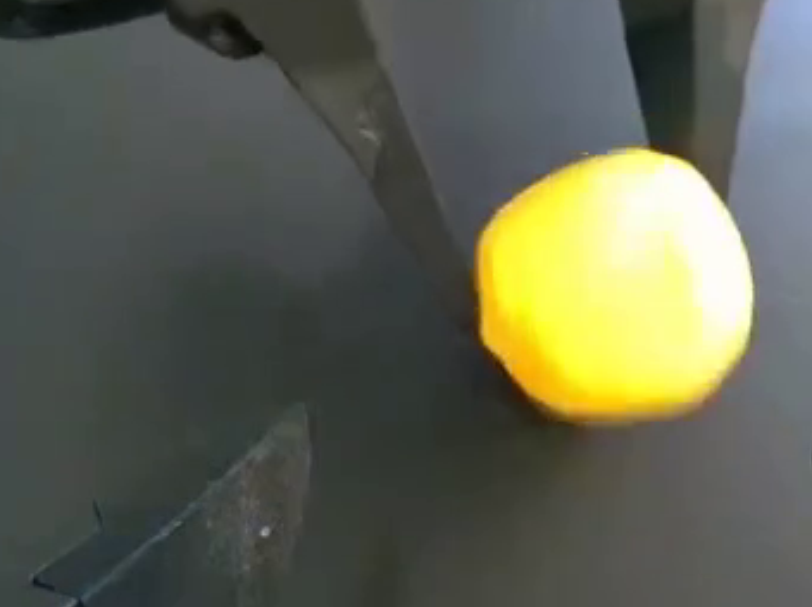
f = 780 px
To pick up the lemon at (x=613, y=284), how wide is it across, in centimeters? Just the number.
4.9
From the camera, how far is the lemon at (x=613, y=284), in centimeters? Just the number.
13.1
